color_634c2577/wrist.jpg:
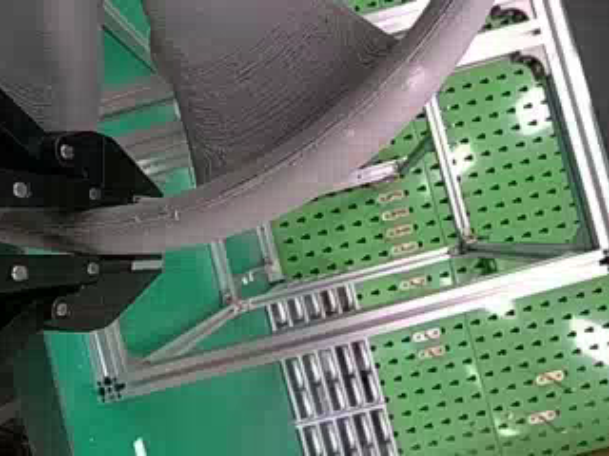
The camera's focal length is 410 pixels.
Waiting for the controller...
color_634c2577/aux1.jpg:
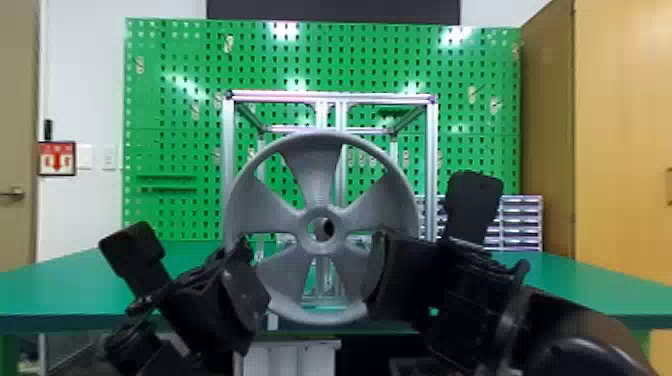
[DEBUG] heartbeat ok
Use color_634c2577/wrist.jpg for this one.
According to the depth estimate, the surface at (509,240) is 1125 millimetres from the camera.
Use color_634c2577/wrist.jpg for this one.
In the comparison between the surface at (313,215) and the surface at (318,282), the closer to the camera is the surface at (318,282).
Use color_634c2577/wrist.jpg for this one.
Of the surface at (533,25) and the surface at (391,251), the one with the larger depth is the surface at (391,251).
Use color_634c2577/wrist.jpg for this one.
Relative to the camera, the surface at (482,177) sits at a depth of 1125 millimetres.
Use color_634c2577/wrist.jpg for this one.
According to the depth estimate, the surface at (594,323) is 1091 millimetres from the camera.
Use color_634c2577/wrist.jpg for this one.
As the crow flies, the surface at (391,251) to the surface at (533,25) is 862 millimetres.
